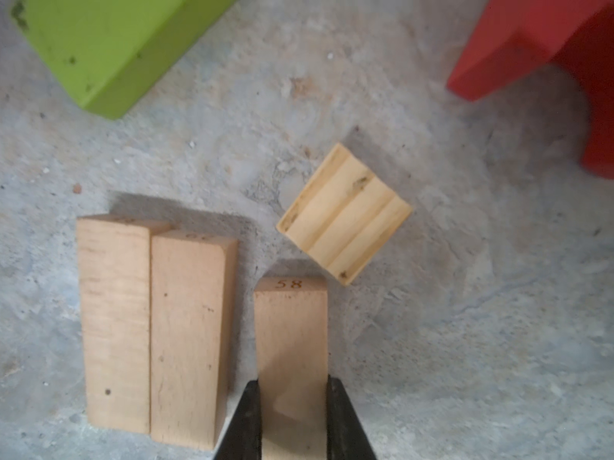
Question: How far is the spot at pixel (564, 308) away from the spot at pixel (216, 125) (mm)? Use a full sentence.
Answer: The segment joining the spot at pixel (564, 308) and the spot at pixel (216, 125) has a length of 139 millimetres.

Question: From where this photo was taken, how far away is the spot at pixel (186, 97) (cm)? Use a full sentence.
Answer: Along the camera's viewing axis, the spot at pixel (186, 97) is 9 centimetres out.

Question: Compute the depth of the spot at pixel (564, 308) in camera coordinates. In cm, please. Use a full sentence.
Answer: Along the camera's viewing axis, the spot at pixel (564, 308) is 10 centimetres out.

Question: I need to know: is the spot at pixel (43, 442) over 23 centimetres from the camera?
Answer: No

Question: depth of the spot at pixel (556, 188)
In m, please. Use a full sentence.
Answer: The range from the camera to the spot at pixel (556, 188) is 0.09 metres.

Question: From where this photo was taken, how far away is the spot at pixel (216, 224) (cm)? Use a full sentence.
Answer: The distance from the camera to the spot at pixel (216, 224) is 9 centimetres.

